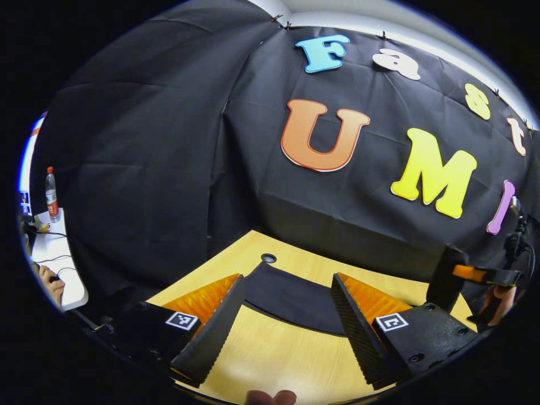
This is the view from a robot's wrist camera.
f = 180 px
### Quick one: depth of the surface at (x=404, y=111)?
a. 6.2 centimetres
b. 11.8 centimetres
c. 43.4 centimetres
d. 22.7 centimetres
c

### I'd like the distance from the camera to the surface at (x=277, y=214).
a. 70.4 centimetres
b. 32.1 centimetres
a

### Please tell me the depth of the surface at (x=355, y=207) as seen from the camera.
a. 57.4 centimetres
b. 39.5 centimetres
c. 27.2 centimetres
a

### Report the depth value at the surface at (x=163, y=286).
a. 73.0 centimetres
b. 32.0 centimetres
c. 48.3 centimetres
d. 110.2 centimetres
a

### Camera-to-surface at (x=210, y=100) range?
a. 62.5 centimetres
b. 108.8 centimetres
a

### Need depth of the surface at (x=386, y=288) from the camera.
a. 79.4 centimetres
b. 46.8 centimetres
b

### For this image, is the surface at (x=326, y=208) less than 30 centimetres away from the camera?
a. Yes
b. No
b

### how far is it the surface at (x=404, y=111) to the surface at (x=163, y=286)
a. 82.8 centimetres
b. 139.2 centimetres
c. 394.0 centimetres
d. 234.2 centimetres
b

